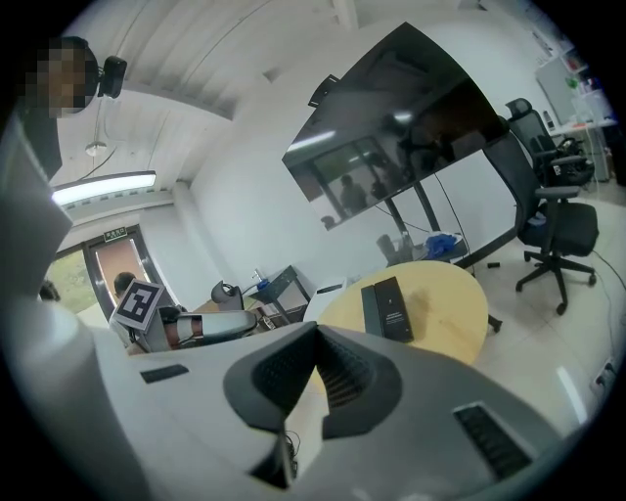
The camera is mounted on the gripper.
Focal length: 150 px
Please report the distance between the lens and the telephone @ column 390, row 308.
33.5 cm
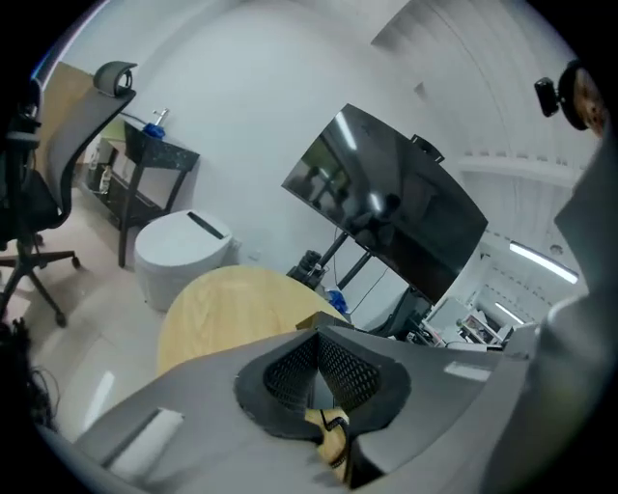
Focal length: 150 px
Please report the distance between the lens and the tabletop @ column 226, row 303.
25.5 cm
